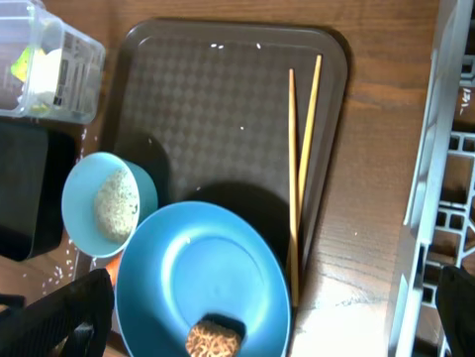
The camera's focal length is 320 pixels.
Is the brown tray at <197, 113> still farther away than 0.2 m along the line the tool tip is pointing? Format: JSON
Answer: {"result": true}
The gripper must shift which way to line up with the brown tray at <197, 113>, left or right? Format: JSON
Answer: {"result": "left"}
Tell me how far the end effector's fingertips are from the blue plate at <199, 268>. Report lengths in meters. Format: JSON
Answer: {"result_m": 0.297}
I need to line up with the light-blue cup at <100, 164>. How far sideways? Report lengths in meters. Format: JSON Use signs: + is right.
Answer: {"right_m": -0.216}
